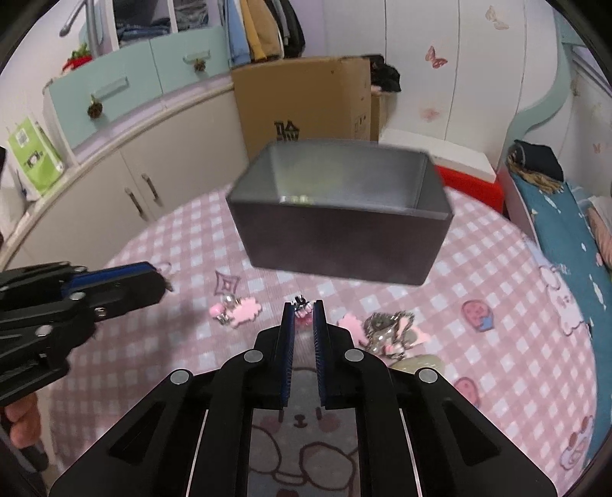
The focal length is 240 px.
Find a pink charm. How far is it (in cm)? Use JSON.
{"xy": [247, 309], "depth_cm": 16.8}
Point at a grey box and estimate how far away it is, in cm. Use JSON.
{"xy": [330, 207], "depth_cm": 13.0}
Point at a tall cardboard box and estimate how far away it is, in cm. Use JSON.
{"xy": [311, 97], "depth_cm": 63.8}
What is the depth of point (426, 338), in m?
0.133
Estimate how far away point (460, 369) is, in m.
0.118
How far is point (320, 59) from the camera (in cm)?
53.0
